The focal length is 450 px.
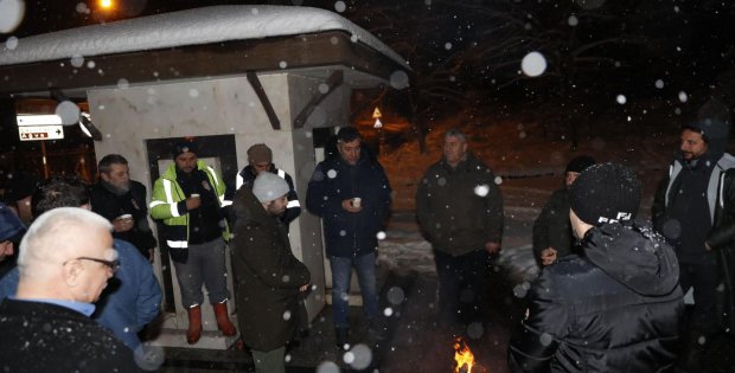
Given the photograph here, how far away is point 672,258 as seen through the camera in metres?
1.91

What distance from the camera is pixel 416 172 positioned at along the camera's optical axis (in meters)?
22.3

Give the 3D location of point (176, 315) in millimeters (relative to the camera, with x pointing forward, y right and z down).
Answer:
(6062, -2605, 1758)

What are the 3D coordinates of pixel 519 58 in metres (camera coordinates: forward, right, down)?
(23.42, 8.01, -6.73)

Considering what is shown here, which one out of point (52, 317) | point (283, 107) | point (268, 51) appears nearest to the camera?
point (52, 317)

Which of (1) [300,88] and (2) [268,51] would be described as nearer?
(2) [268,51]

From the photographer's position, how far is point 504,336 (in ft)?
17.7

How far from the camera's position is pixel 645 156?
1933cm

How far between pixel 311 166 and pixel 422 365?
113 inches

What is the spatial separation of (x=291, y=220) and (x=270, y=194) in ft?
6.20

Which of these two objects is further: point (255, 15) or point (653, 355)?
point (255, 15)

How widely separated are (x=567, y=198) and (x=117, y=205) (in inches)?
187

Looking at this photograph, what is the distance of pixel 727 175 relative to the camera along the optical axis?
412cm

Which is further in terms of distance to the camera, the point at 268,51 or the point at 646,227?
the point at 268,51

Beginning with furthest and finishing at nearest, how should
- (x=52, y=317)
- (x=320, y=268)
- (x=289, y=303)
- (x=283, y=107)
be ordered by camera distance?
(x=320, y=268), (x=283, y=107), (x=289, y=303), (x=52, y=317)

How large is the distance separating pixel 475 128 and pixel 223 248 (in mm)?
23567

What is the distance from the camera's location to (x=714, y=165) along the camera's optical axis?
4297 mm

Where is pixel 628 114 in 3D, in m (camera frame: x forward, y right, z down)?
(24.86, 14.58, -4.03)

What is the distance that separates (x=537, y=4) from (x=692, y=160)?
17.8 meters

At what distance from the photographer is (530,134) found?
24.9m

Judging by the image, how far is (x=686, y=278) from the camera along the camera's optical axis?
4426 mm

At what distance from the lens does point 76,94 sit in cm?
637

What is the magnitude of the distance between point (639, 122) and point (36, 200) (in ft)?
88.8
